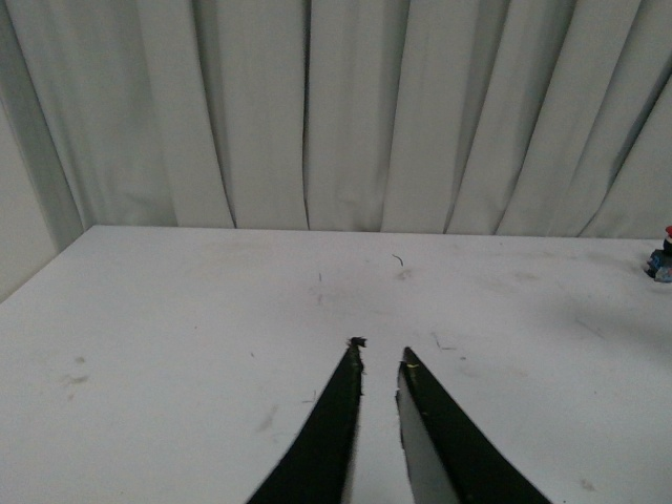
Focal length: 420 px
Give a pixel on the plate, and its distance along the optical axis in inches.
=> can't see any plate
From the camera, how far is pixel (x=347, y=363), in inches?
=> 3.5
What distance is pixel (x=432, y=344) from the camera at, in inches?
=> 18.8
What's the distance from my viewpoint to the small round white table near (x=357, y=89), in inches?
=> small round white table not found
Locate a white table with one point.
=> (x=211, y=348)
